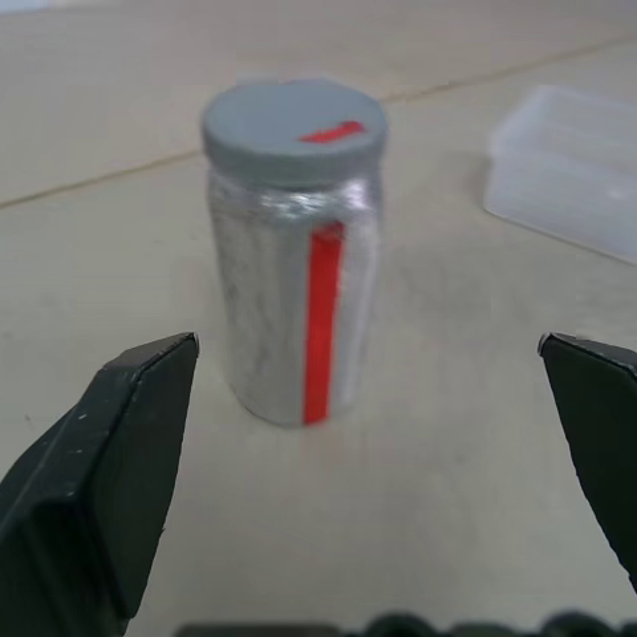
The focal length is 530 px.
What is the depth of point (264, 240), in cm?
12.8
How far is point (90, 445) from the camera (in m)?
0.063
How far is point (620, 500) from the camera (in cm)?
7.7
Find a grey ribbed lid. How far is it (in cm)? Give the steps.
Location: (308, 132)
Endpoints: (204, 140), (387, 127)
Size in the image = sqrt((387 - 204)**2 + (140 - 127)**2) = 183 px
Physical size ~ 4.3 cm
Depth = focal length * physical size / size in the image = 530 * 4.3 / 183 = 12.5 cm
